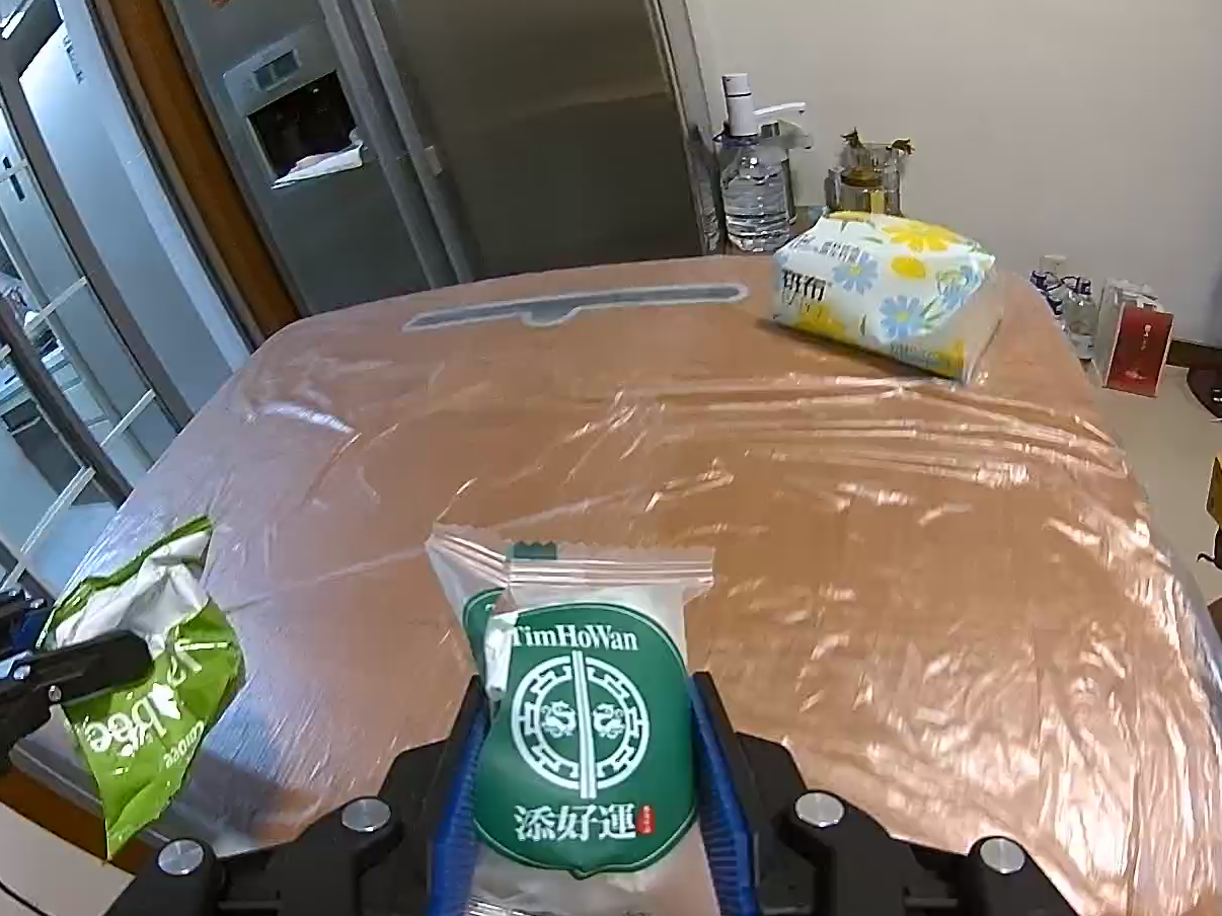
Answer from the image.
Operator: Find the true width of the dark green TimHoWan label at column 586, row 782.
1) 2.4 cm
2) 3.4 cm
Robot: 2) 3.4 cm
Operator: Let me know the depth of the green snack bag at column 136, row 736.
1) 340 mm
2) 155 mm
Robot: 2) 155 mm
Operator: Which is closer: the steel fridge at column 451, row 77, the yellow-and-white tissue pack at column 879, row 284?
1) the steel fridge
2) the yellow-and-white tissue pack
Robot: 2) the yellow-and-white tissue pack
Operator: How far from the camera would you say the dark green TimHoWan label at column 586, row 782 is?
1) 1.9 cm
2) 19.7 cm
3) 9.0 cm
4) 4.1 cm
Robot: 3) 9.0 cm
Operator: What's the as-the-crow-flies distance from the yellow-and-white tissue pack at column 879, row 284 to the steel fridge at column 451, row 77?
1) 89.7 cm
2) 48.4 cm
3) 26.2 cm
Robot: 1) 89.7 cm
